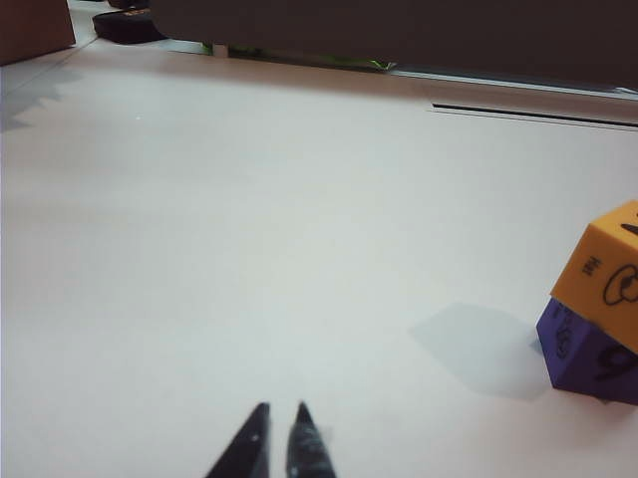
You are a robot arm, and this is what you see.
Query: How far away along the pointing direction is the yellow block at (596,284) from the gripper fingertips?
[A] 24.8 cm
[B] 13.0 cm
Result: B
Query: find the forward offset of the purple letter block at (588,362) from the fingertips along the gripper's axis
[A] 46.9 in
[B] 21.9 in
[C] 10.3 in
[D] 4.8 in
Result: D
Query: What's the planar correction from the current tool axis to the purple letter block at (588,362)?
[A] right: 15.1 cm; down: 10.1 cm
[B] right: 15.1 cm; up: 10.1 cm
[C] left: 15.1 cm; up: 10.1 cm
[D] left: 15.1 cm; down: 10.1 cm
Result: A
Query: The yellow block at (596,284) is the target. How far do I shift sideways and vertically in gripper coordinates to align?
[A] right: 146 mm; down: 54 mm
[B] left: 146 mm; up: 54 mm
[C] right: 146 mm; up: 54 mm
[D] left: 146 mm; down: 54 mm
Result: A
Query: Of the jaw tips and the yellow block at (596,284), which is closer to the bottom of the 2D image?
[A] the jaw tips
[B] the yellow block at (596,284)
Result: A
